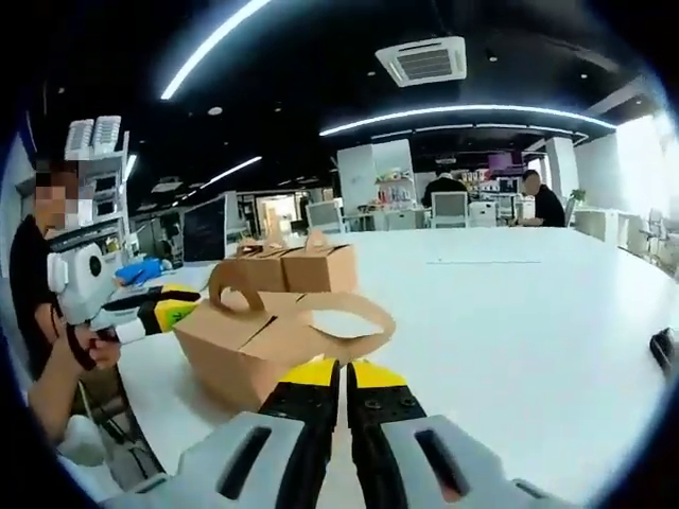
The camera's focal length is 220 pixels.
The difference in camera distance, pixel (385, 167) minus pixel (367, 244), is 3.22 m.
Of the paper box at (250, 345) and pixel (491, 147), the camera is farther from pixel (491, 147).
Of pixel (477, 339) and pixel (309, 178), the lower depth value goes to pixel (477, 339).
